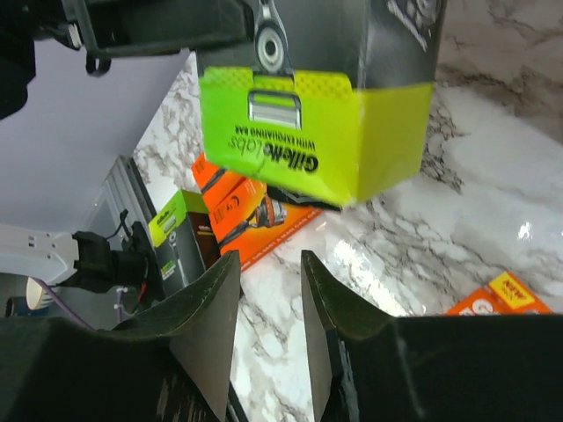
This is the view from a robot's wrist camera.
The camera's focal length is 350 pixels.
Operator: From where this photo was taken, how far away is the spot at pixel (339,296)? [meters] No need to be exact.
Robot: 0.09 m.
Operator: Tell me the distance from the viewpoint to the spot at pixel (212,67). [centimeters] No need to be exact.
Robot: 17 cm.
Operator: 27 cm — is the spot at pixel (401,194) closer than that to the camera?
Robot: No.
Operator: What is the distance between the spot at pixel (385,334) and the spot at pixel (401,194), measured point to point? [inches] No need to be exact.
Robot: 14 in.
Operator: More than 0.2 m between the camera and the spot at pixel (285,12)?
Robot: No.
